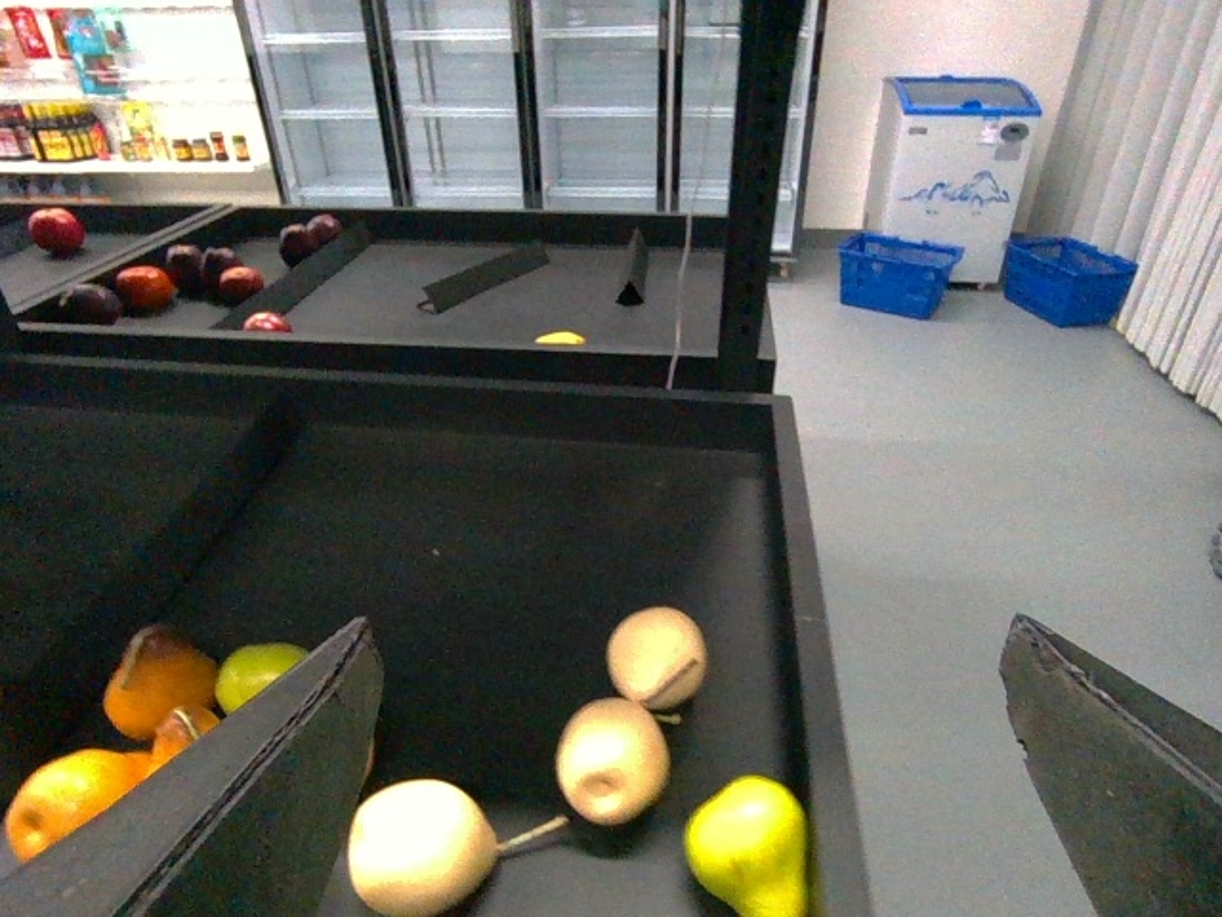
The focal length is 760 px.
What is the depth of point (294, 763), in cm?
7.9
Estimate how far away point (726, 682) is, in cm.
61.8
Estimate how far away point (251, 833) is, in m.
0.072
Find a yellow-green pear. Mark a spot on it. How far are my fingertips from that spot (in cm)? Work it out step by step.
Where the fingertips would meet: pixel (671, 638), depth ≈ 10.0 cm
Yellow-green pear: pixel (749, 841), depth ≈ 43.5 cm
Ahead = object depth - fingertip depth = 43.5 - 10.0 = 33.5 cm
Right of the fingertips ≈ 7.1 cm
Down from the fingertips ≈ 19.3 cm
Total distance = sqrt(ahead^2 + right^2 + down^2) = sqrt(33.5^2 + 7.1^2 + 19.3^2) = 39.3 cm
